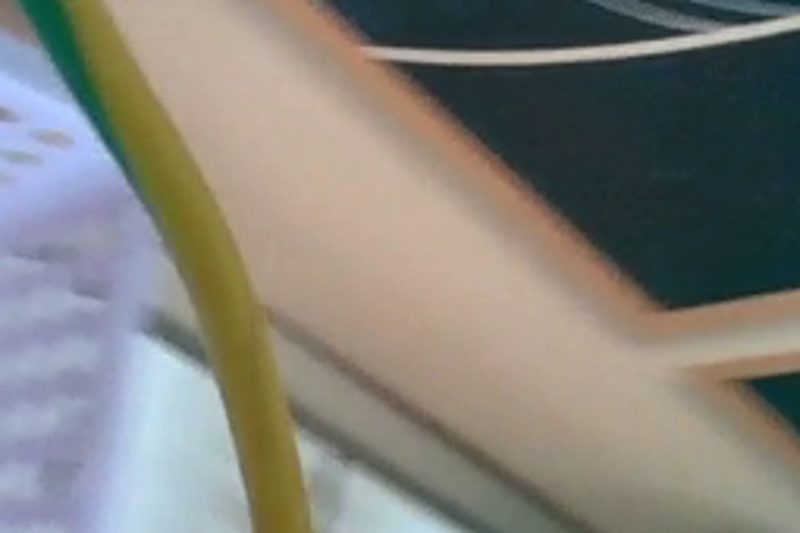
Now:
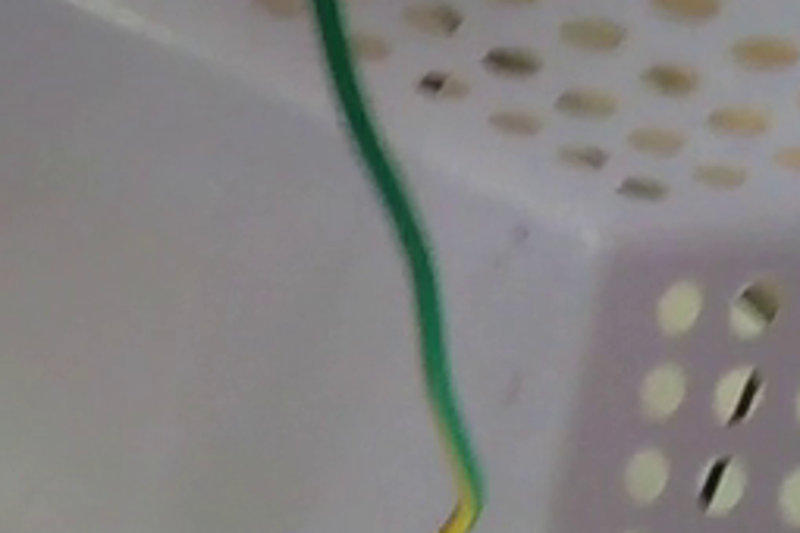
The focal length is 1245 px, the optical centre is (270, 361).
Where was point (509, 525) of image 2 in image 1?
out of view
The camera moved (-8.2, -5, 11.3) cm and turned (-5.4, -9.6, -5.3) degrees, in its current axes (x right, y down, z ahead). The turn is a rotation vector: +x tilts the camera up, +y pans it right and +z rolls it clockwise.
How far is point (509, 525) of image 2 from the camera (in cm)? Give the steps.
In image 1: out of view, so can't triangulate
Depth by eye ≈ 21.5 cm
